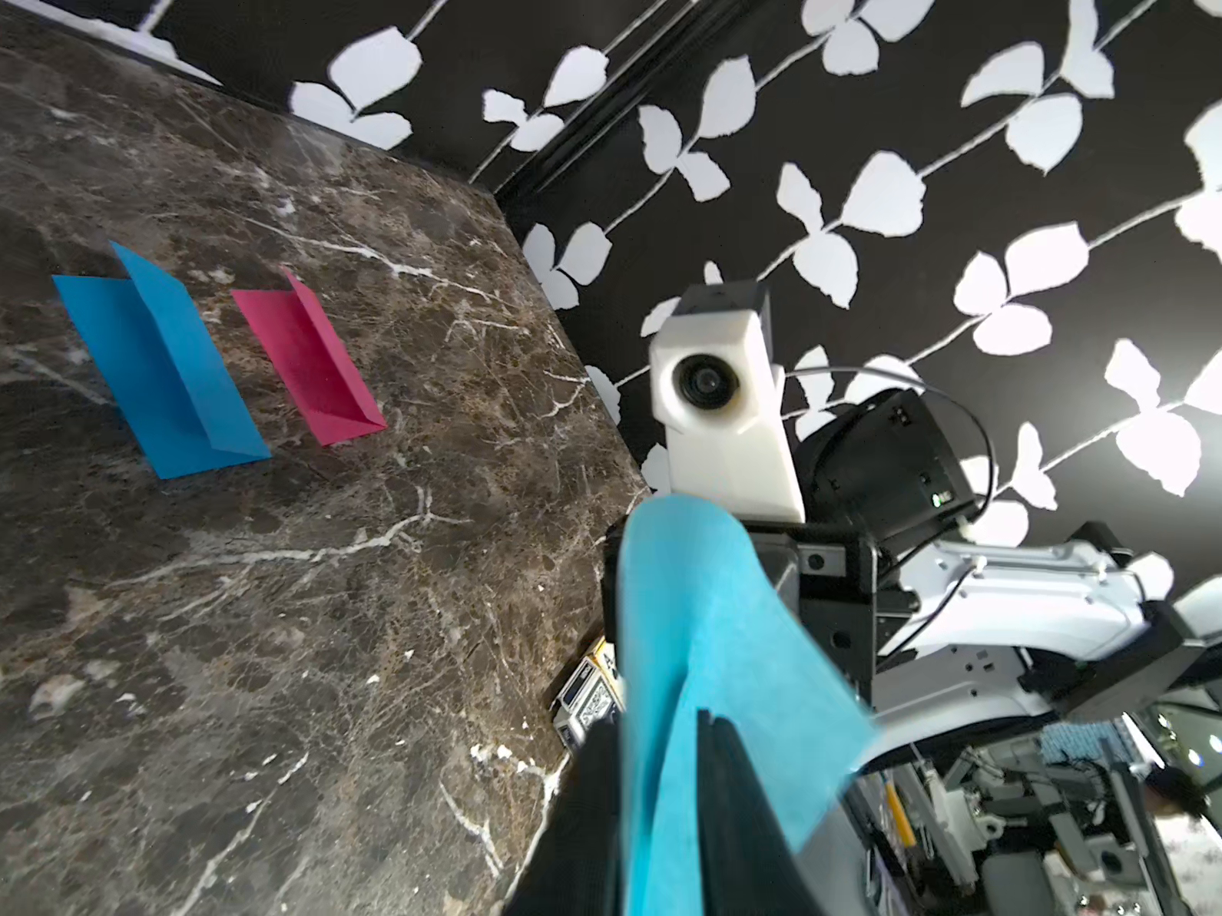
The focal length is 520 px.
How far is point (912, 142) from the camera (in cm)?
67.3
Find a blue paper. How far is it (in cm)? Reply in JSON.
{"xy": [137, 321], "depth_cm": 30.1}
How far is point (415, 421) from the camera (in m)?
0.451
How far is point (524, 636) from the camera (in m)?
0.448
